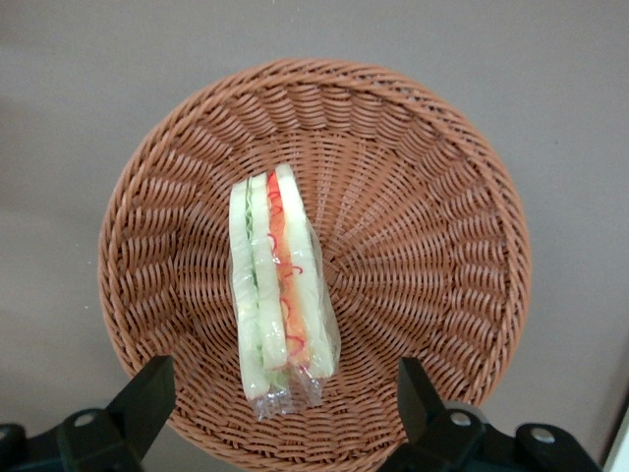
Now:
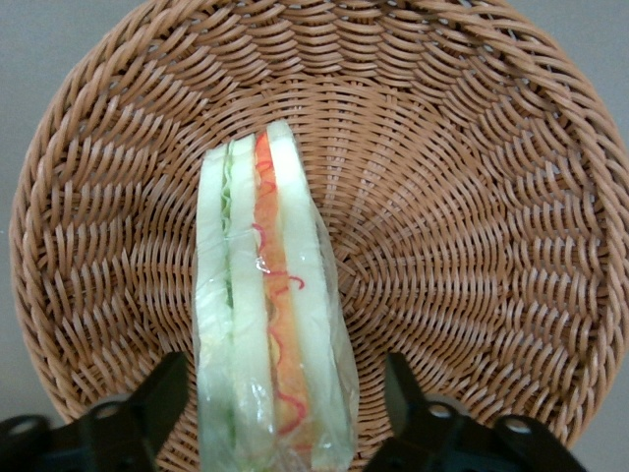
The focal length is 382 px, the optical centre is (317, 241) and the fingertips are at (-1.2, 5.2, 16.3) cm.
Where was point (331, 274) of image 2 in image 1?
[320, 266]
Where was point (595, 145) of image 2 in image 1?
[491, 179]
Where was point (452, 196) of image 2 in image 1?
[407, 213]
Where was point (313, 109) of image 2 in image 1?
[306, 154]
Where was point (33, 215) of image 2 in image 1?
[117, 230]
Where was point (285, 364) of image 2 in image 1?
[292, 317]
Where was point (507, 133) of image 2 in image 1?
[441, 169]
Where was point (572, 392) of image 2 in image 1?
[491, 349]
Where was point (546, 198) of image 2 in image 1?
[470, 214]
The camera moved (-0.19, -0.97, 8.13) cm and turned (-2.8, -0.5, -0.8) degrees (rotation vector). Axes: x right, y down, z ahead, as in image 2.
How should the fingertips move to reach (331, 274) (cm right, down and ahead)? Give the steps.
Same point in image 1: (320, 266)
Lens distortion: small
With the camera's turn undone = (320, 266) rotated by (2.8, 0.5, 0.8) degrees = (323, 247)
Parallax in y = 247 - 274 = -27 px
Pixels from centre = 247 - 241 = 6 px
Depth = (focal length × move down - pixels from centre × move ahead) / parallax = (382 × (-0.97) - 6 × 8.13) / (-27) = (-370.54 - 48.78) / (-27) = -419.32 / (-27) = 15.5 cm
Right of the camera = (x - centre x) × depth / focal length = (331 - 317) × 15.5 / 382 = 0.6 cm
Down from the camera = (y - centre y) × depth / focal length = (274 - 241) × 15.5 / 382 = 1.3 cm
Offset = (right, down, depth) - fingertips = (0.6, 1.3, 15.5) - (-1.2, 5.2, 16.3) = (1.8, -3.9, -0.8) cm
Between the fingers? no
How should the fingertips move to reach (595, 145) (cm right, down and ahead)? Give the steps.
Same point in image 1: (491, 179)
Lens distortion: small
With the camera's turn undone = (491, 179) rotated by (2.8, 0.5, 0.8) degrees = (498, 162)
Parallax in x = 498 - 595 = -97 px
Pixels from centre = 498 - 317 = 181 px
Depth = (focal length × move right - pixels from centre × move ahead) / parallax = (382 × (-0.19) - 181 × 8.13) / (-97) = (-72.58 - 1471.53) / (-97) = -1544.11 / (-97) = 15.9 cm
Right of the camera = (x - centre x) × depth / focal length = (595 - 317) × 15.9 / 382 = 11.6 cm
Down from the camera = (y - centre y) × depth / focal length = (145 - 241) × 15.9 / 382 = -4.0 cm
Offset = (right, down, depth) - fingertips = (11.6, -4.0, 15.9) - (-1.2, 5.2, 16.3) = (12.8, -9.2, -0.4) cm
Between the fingers? no
